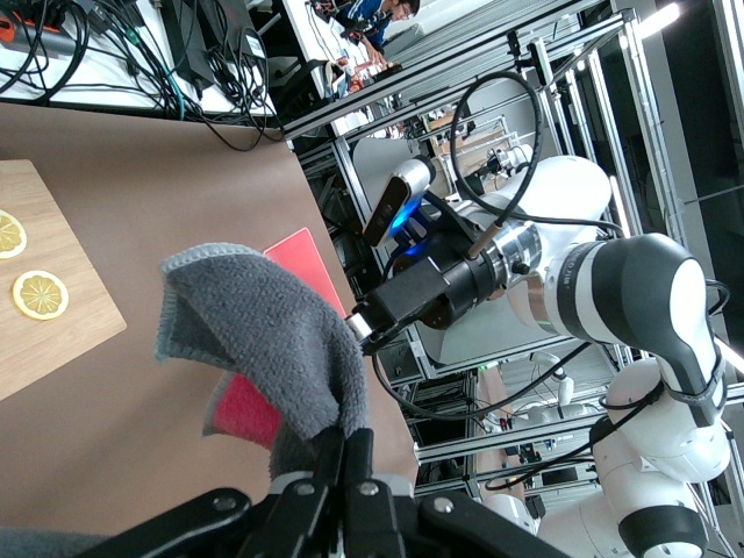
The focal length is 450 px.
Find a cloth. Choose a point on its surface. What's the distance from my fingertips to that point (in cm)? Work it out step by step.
Where the fingertips would meet: at (347, 454), depth ~ 16.4 cm
Cloth: at (238, 314), depth ~ 15.4 cm
Ahead = object depth - fingertip depth = 15.4 - 16.4 = -1.0 cm
Right of the fingertips ~ -3.7 cm
Down from the fingertips ~ -5.2 cm
Distance = sqrt(ahead**2 + right**2 + down**2) = sqrt((-1.0)**2 + (-3.7)**2 + (-5.2)**2) = 6.5 cm
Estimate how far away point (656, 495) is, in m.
0.491
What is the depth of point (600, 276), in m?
0.382
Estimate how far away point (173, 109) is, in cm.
92.5
